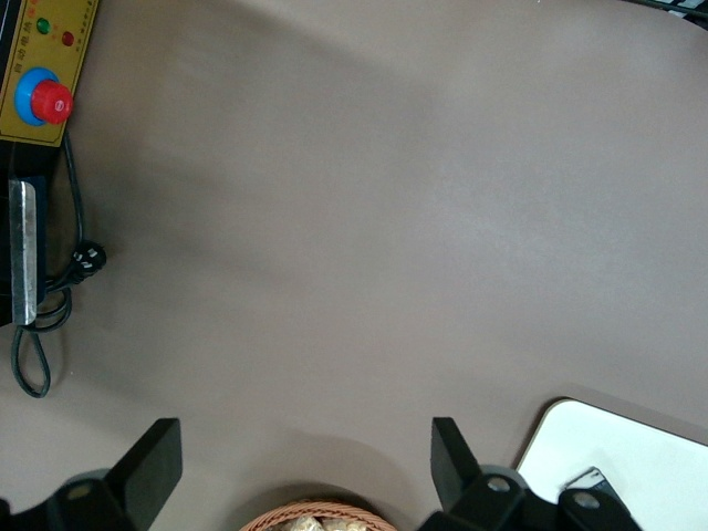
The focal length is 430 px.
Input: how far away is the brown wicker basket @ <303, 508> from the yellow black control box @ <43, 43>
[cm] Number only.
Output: 58
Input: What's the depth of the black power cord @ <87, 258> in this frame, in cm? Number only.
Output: 50
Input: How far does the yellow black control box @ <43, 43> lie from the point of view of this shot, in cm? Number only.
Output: 42
